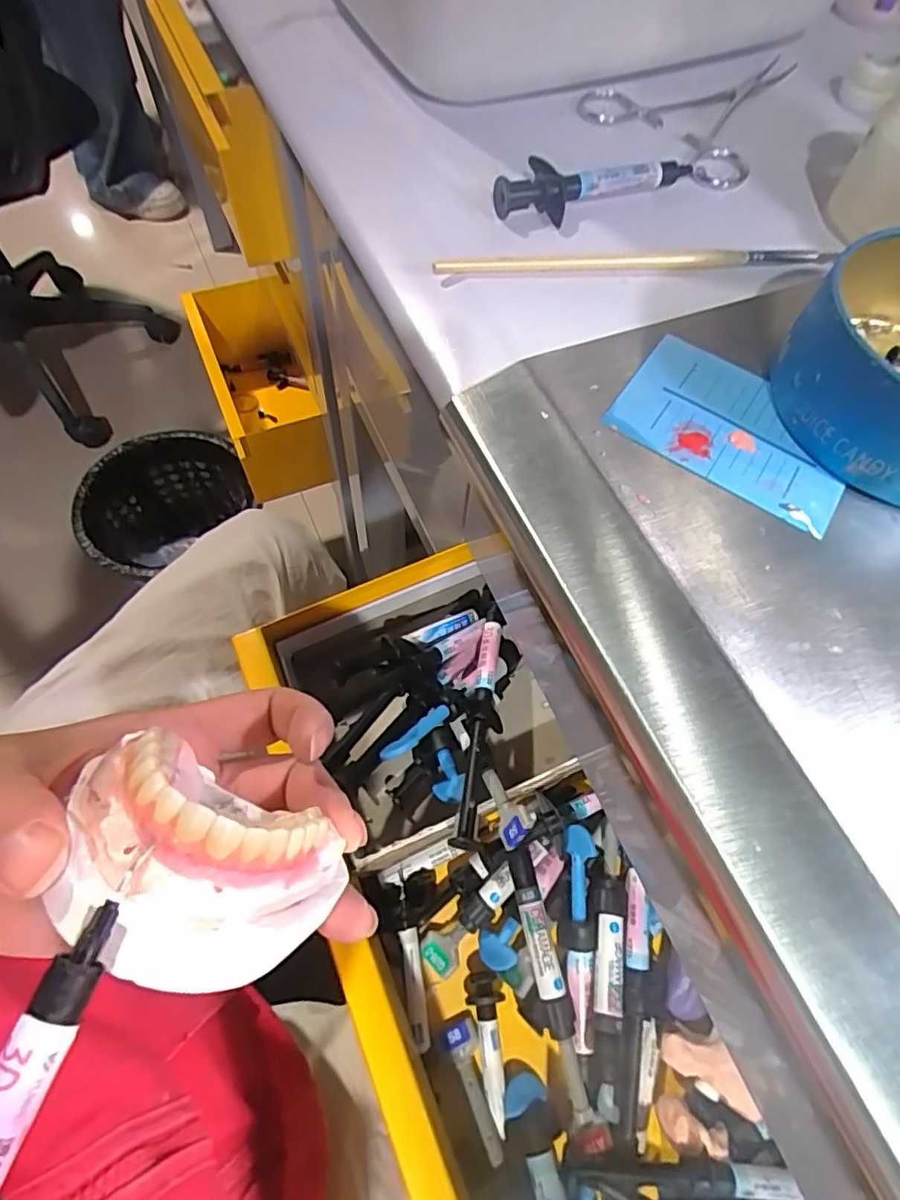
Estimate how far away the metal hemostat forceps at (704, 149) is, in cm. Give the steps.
Edge pixels: (576, 108), (797, 67)
Real size ~ 12.0 cm
Size in pixels = sqrt((797 - 576)**2 + (108 - 67)**2) = 225 px
Focal length ~ 590 px
Depth = focal length * real size / size in pixels = 590 * 12.0 / 225 = 31.5 cm
